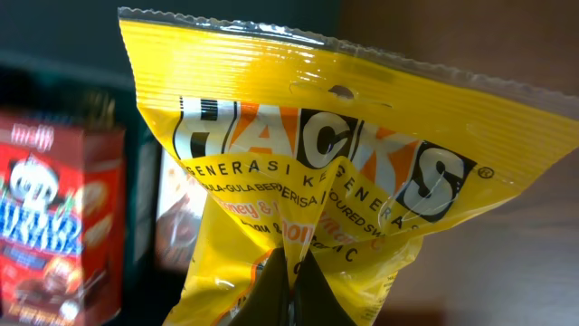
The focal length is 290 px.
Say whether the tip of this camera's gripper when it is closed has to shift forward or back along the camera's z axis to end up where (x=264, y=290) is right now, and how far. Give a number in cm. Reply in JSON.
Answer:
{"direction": "back", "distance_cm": 2.6}

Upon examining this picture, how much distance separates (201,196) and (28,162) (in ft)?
0.35

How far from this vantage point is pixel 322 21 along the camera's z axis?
21.9cm

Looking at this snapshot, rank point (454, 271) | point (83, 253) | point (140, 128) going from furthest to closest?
point (454, 271)
point (140, 128)
point (83, 253)

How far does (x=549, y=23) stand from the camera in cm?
21.2

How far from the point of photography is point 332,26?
22.0 cm

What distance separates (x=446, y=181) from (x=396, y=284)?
0.704 ft

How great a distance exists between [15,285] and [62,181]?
85mm

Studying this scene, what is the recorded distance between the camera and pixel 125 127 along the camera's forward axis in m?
0.20

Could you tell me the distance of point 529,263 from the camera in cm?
26.1

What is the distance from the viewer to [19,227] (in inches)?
7.00

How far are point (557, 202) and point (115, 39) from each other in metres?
0.35

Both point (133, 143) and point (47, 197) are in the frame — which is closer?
point (47, 197)

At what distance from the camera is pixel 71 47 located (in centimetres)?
16.2

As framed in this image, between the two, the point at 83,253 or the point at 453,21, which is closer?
the point at 83,253

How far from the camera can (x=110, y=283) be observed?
0.21 m

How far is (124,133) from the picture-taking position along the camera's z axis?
19.2 cm

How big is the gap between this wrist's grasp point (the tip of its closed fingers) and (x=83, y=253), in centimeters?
15.5

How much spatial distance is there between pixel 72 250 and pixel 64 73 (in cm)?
10.5

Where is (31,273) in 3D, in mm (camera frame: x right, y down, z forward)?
(-163, 71, 185)

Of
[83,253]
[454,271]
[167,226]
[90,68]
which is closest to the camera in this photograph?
[90,68]

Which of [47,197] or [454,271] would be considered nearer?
[47,197]

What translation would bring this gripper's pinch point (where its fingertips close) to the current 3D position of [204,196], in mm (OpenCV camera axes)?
(-65, -8, 138)

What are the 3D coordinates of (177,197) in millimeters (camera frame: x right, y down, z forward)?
(-88, 29, 235)

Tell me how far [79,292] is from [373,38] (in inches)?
10.58

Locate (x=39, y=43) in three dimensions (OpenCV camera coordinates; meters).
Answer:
(-0.138, -0.066, 0.162)

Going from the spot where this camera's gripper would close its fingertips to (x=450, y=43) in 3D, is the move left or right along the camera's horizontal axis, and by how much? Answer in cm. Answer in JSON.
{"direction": "right", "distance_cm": 12.3}
